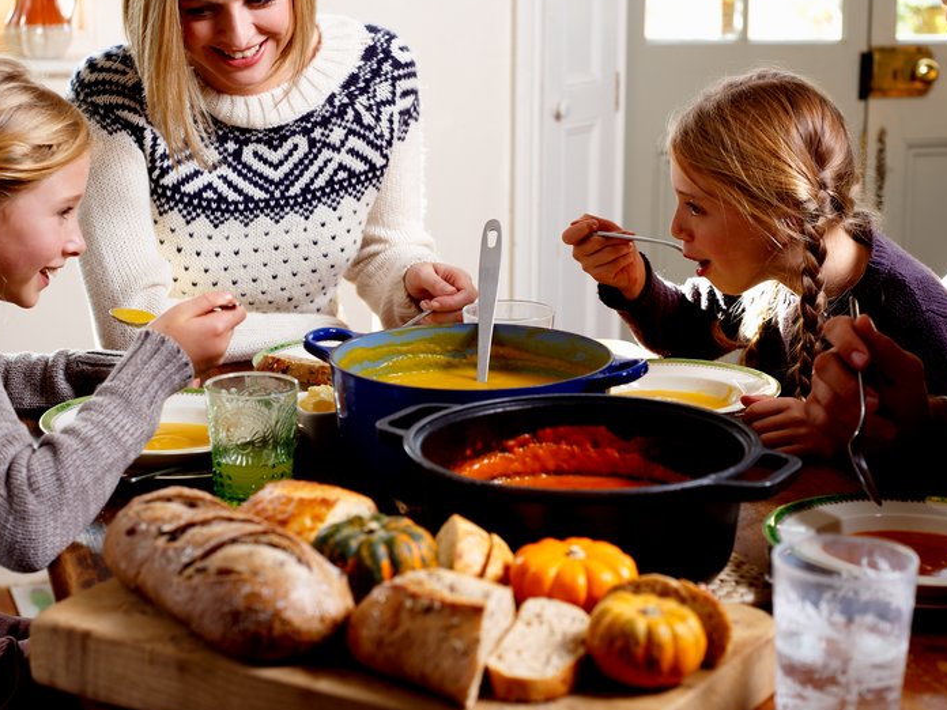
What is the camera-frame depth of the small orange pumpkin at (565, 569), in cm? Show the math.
Edges: (513, 558), (639, 575)
True size across the line of sight ≈ 8.3 cm
Size in the image = √((639 - 513)² + (575 - 558)²) = 127 px
Focal length ≈ 1440 px
Distance = focal length × true size / size in the image = 1440 × 8.3 / 127 = 94.1 cm
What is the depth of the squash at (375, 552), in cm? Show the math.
Edges: (313, 542), (437, 564)
True size across the line of sight ≈ 8.4 cm
Size in the image = √((437 - 313)² + (564 - 542)²) = 126 px
Distance = focal length × true size / size in the image = 1440 × 8.4 / 126 = 96.0 cm
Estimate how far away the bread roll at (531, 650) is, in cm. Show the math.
Edges: (538, 597), (538, 703)
True size across the line of sight ≈ 6.4 cm
Size in the image = 703 - 597 = 106 px
Distance = focal length × true size / size in the image = 1440 × 6.4 / 106 = 86.9 cm
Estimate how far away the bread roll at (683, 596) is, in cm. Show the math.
Edges: (627, 581), (721, 658)
True size across the line of sight ≈ 7.6 cm
Size in the image = √((721 - 627)² + (658 - 581)²) = 122 px
Distance = focal length × true size / size in the image = 1440 × 7.6 / 122 = 89.7 cm
